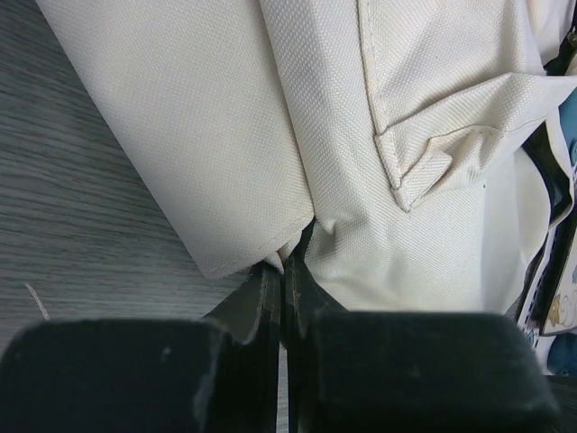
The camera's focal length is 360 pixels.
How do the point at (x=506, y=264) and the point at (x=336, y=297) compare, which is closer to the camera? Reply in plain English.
Measured from the camera, the closer of the point at (x=506, y=264) and the point at (x=336, y=297) is the point at (x=336, y=297).
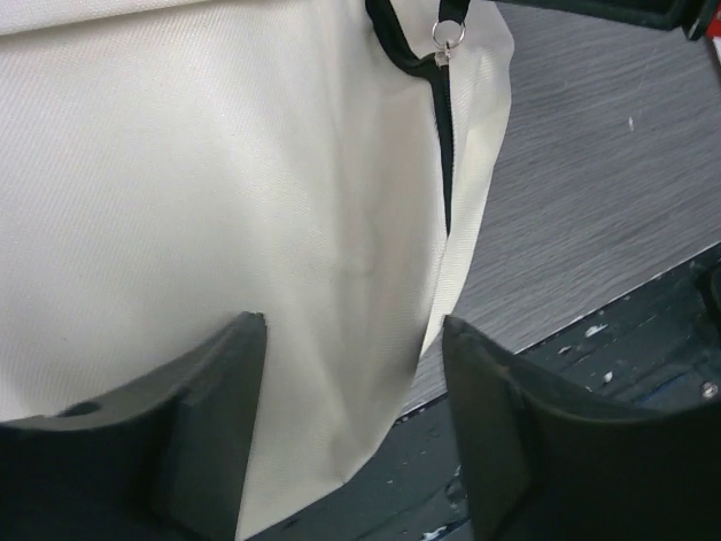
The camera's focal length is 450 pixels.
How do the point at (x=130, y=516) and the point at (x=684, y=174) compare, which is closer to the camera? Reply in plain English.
Measured from the camera, the closer of the point at (x=130, y=516) and the point at (x=684, y=174) is the point at (x=130, y=516).
